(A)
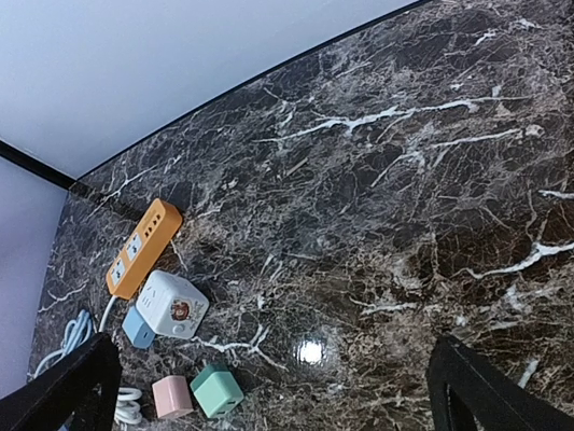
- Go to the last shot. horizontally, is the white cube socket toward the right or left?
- left
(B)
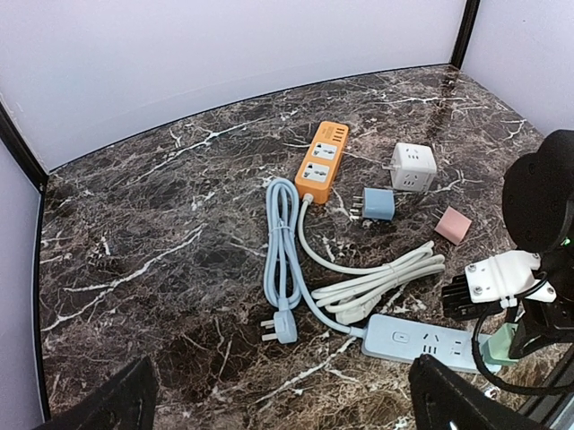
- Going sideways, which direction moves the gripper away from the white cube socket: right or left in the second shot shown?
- left
